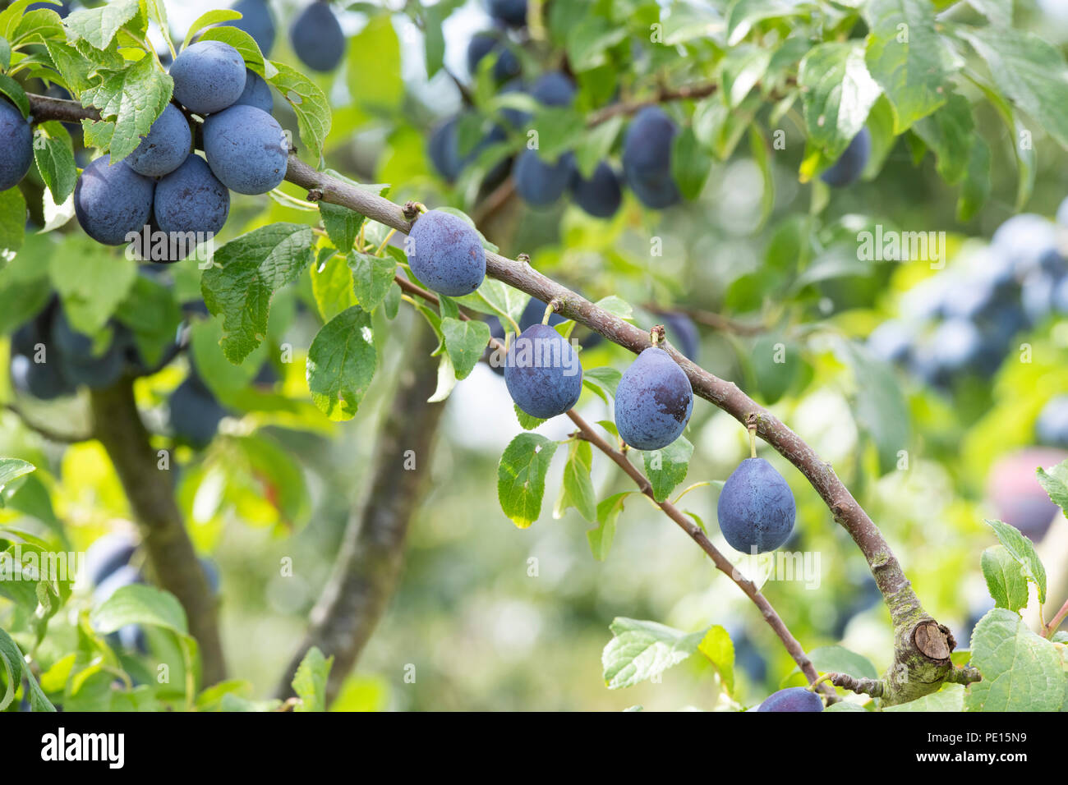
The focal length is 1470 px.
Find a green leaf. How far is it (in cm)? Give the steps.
Position in the image: (253, 281)
Edges: (223, 351), (287, 223)
Span in pixels = √((287 - 223)² + (351 - 223)²) = 143 px
Real span ≈ 5.7 cm
Distance from the camera = focal length · real span / span in pixels = 1470 · 5.7 / 143 = 58.6 cm
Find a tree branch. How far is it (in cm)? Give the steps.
Position in the image: (709, 387)
Edges: (30, 98), (953, 643)
Span in pixels = √((953 - 30)² + (643 - 98)²) = 1072 px
Real span ≈ 39.6 cm
Distance from the camera = focal length · real span / span in pixels = 1470 · 39.6 / 1072 = 54.3 cm
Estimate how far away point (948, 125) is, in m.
0.768
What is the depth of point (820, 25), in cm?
80.4
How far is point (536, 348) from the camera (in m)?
0.543
